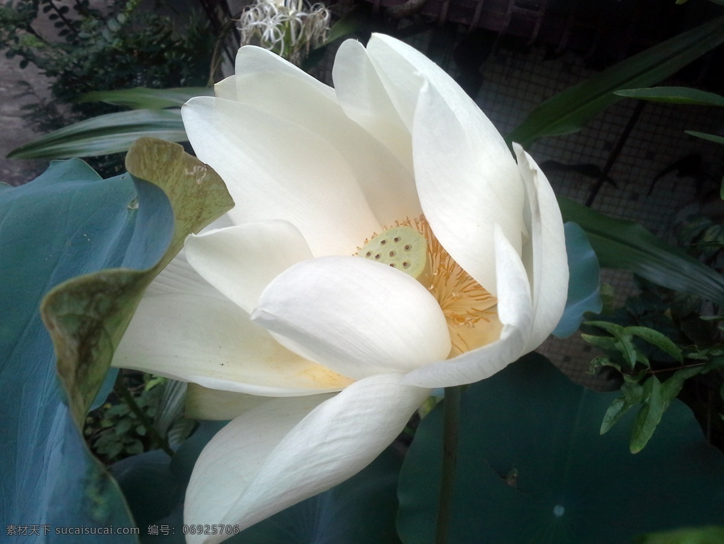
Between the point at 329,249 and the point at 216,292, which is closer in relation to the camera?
the point at 216,292

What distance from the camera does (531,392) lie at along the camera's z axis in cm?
39

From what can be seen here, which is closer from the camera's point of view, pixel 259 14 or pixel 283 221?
pixel 283 221

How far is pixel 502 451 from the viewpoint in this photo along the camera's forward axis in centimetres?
39

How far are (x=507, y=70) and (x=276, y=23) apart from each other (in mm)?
366

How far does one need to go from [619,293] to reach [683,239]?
31 cm

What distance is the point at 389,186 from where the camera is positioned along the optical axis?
0.31 metres

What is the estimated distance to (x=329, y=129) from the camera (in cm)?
28

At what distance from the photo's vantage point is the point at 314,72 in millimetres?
993

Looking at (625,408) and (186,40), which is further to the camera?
(186,40)

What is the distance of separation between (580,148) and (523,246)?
0.70 m

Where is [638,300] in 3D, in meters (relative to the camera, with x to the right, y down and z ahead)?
(0.41, 0.04, 0.73)

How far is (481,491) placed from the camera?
1.21 ft

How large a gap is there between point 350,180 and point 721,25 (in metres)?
0.55

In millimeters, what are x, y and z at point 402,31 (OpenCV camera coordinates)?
(63, -375, 766)

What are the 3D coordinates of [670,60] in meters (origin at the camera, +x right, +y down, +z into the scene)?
(0.37, -0.25, 0.58)

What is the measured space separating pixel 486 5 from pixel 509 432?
1.69 feet

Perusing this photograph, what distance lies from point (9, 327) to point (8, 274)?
0.03m

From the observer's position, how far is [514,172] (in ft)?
0.76

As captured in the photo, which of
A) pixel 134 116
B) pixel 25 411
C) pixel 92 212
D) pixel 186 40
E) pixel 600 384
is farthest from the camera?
pixel 186 40

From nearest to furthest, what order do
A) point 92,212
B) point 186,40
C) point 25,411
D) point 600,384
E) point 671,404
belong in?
point 25,411
point 92,212
point 671,404
point 600,384
point 186,40

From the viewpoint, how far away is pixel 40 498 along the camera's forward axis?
0.21 metres

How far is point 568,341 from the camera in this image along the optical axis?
3.35ft
